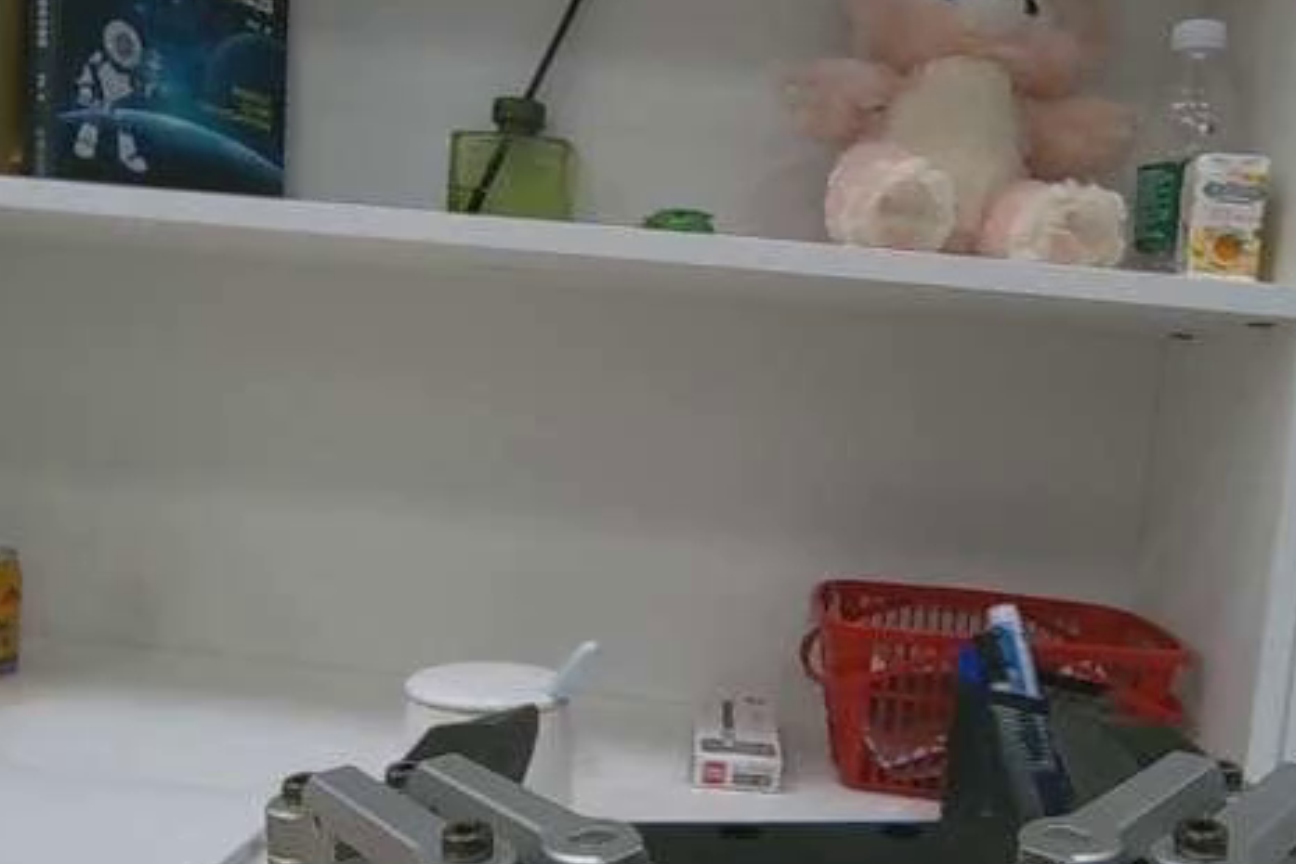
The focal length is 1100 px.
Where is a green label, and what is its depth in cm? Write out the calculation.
Position in the image: (1160, 179)
Endpoints: (1159, 163), (1159, 255)
Size in the image = 255 − 163 = 92 px
Real size ≈ 6.0 cm
Depth = focal length × real size / size in the image = 1100 × 6.0 / 92 = 71.7 cm
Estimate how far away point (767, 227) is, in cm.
85.0
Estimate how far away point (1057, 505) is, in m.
0.856
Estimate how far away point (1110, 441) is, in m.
0.851
